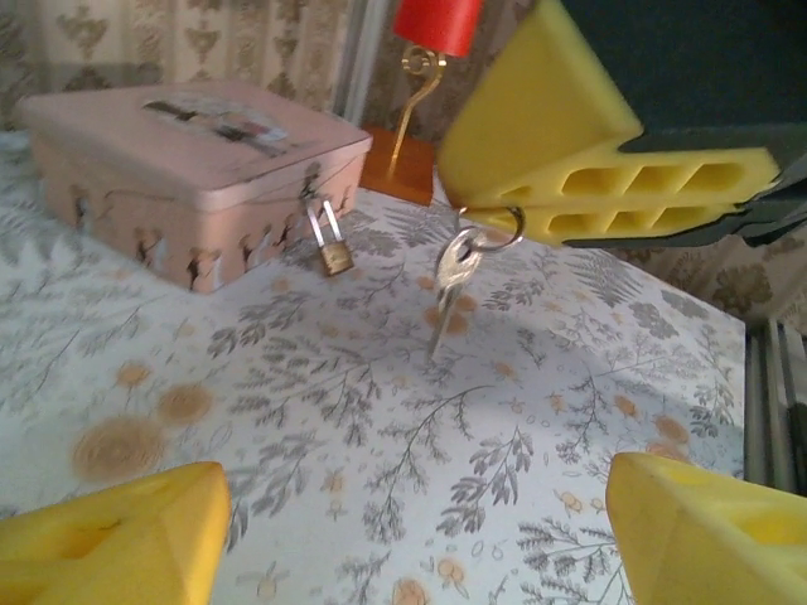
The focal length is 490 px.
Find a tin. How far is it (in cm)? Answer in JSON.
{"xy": [191, 158], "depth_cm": 34.7}
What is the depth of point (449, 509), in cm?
27.5
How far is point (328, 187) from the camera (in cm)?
46.1
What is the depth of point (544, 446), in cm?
33.6
